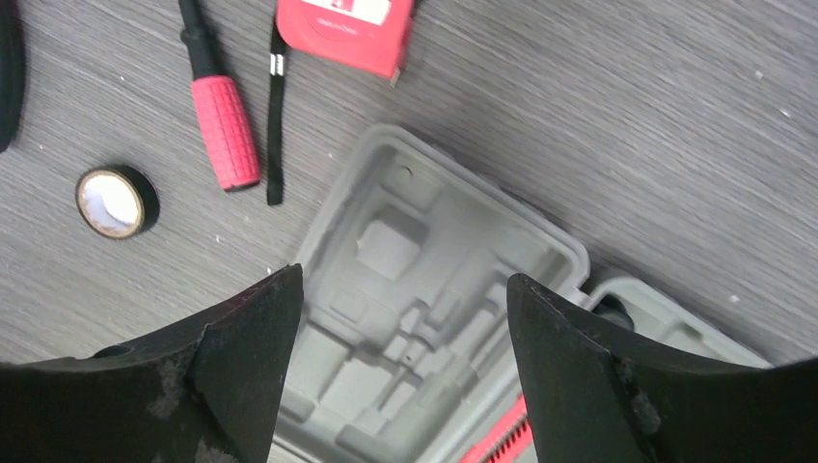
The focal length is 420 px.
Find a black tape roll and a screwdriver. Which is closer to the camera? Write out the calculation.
Black tape roll: at (118, 200), depth ≈ 23.3 cm
Screwdriver: at (217, 101), depth ≈ 19.7 cm
Depths: 19.7 < 23.3
Answer: screwdriver
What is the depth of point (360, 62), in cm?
18.3
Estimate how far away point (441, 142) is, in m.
0.208
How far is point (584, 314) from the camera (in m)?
0.102
